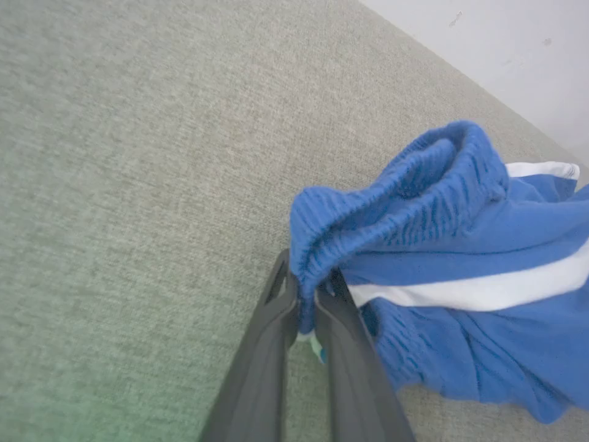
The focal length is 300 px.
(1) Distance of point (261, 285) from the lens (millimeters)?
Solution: 108mm
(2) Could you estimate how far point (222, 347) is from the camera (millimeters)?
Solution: 98mm
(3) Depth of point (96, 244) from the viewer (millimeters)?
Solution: 97mm
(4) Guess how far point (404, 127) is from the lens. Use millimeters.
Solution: 178mm
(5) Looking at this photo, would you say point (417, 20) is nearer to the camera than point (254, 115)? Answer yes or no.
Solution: no
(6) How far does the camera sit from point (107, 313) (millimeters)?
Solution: 92mm
